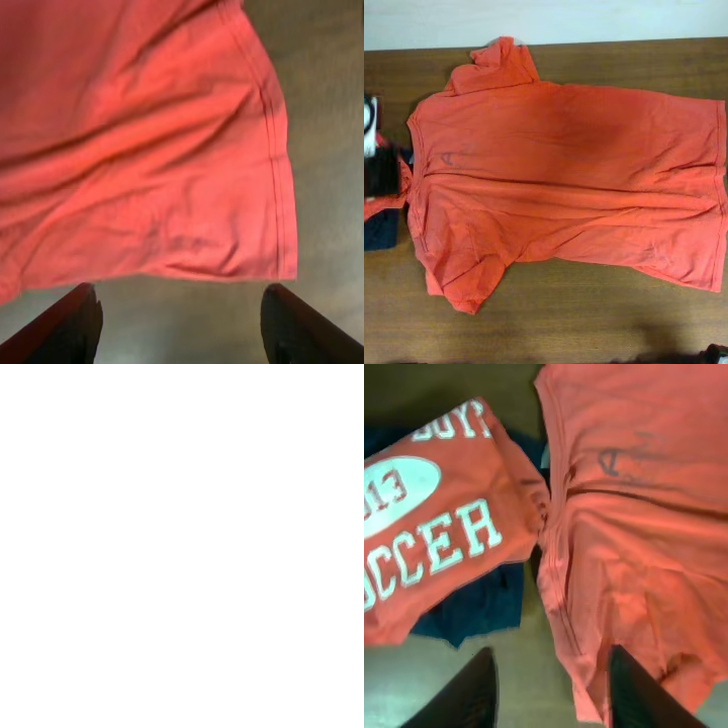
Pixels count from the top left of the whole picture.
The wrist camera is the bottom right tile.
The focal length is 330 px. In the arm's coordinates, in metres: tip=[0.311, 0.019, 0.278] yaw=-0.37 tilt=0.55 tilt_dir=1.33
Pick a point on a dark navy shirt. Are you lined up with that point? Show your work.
Dark navy shirt: at (483, 602)
Spot straight below the gripper: (572, 598)
Error right in the picture ≈ -0.090 m
Error up in the picture ≈ -0.003 m
Picture right, in the arm's axes = (cos(yaw), sin(yaw)) = (cos(-0.37), sin(-0.37)) = (0.932, -0.362)
Picture up, in the arm's axes = (-sin(yaw), cos(yaw)) = (0.362, 0.932)
Move = error right · picture right + error up · picture up = -0.090 · (0.932, -0.362) + (-0.003) · (0.362, 0.932) = (-0.085, 0.030) m
Target = tip + move = (0.311, 0.019) + (-0.085, 0.030) = (0.226, 0.049) m
Length of the move = √((-0.085)² + 0.030²) = 0.090 m
Lined up (within 0.02 m)? 0.090 ≥ 0.02, so no
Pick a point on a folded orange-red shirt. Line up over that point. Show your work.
Folded orange-red shirt: at (404, 537)
Spot straight below the gripper: (572, 598)
Error right in the picture ≈ -0.161 m
Error up in the picture ≈ 0.060 m
Picture right, in the arm's axes = (cos(yaw), sin(yaw)) = (cos(-0.37), sin(-0.37)) = (0.932, -0.362)
Picture up, in the arm's axes = (-sin(yaw), cos(yaw)) = (0.362, 0.932)
Move = error right · picture right + error up · picture up = -0.161 · (0.932, -0.362) + 0.060 · (0.362, 0.932) = (-0.128, 0.114) m
Target = tip + move = (0.311, 0.019) + (-0.128, 0.114) = (0.183, 0.133) m
Length of the move = √((-0.128)² + 0.114²) = 0.171 m
Lined up to begin with (within 0.02 m)? 0.171 ≥ 0.02, so no
